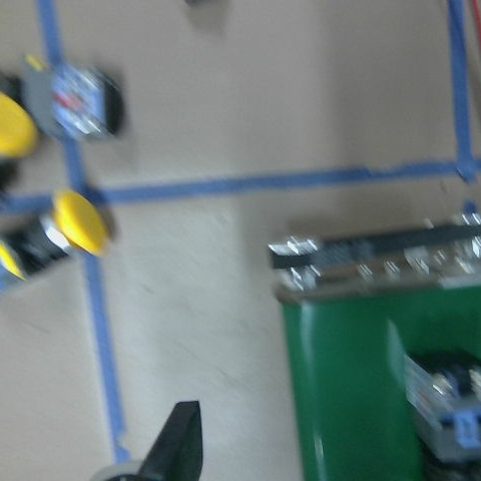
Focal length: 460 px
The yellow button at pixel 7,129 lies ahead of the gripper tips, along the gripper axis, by 8 centimetres.
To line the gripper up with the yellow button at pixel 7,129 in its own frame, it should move 16 centimetres to the left and 10 centimetres up.
